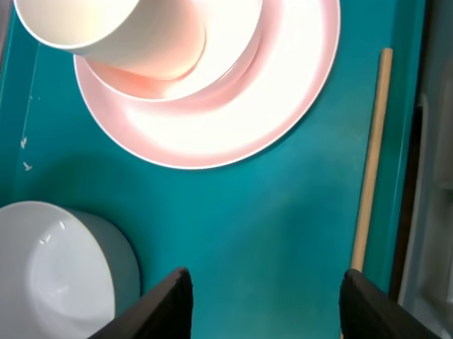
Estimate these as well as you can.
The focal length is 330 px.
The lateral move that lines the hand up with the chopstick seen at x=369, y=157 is 2.6 in right.
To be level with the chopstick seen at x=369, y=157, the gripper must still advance 4.8 in.
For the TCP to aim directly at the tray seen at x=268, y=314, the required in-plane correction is 0.1 in right and 4.3 in down.
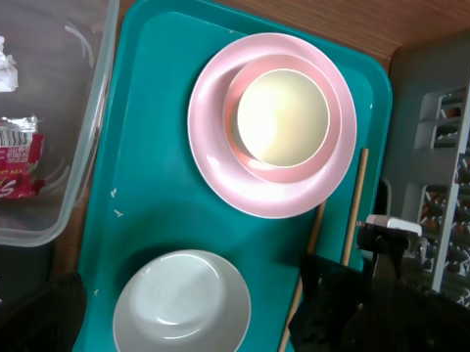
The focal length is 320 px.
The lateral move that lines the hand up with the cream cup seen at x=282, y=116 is 1.4 in right.
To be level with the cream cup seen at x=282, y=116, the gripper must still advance 7.3 in.
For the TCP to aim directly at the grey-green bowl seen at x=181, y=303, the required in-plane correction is 2.3 in left and 7.2 in down.
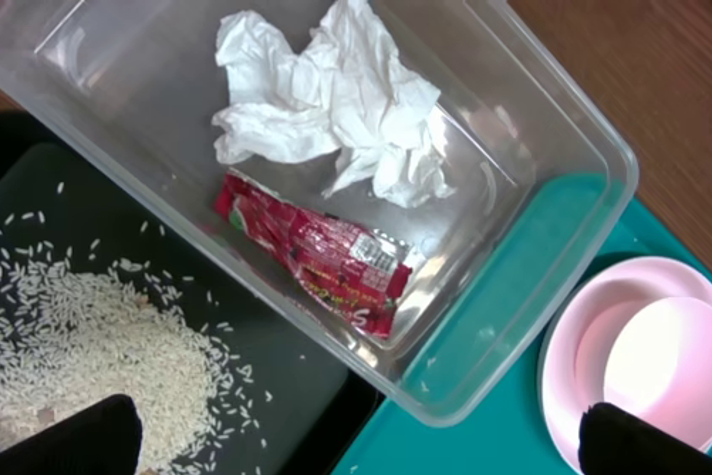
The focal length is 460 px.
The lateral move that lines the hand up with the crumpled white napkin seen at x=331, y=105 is 0.7 in left.
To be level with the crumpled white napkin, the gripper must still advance 8.0 in.
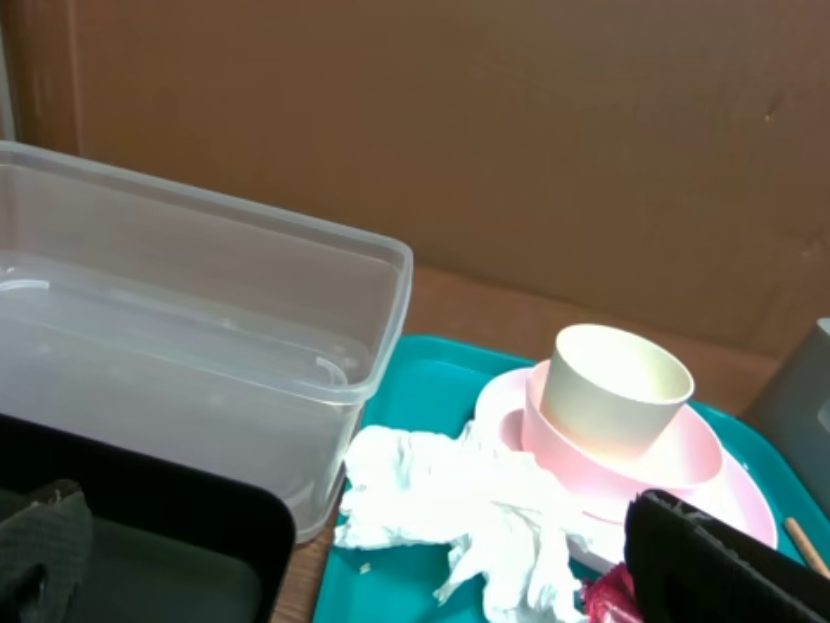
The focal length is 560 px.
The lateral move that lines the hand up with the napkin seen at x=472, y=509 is 2.1 in right.
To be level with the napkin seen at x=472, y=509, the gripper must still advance 5.1 in.
